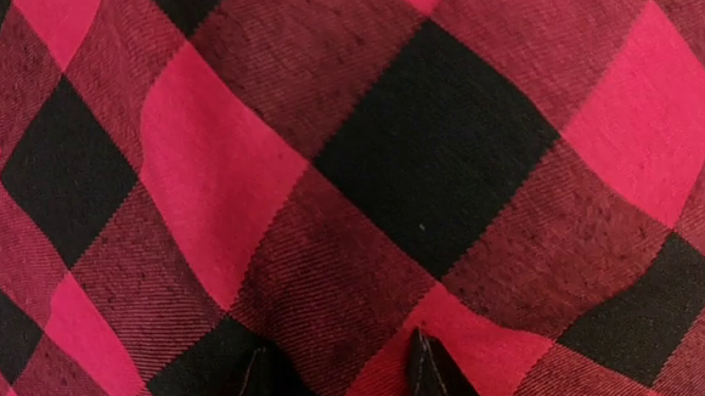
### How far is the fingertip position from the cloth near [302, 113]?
6.1 cm.

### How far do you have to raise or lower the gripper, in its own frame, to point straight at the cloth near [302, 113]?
Up by 5.6 cm.

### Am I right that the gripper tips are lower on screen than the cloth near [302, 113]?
Yes.

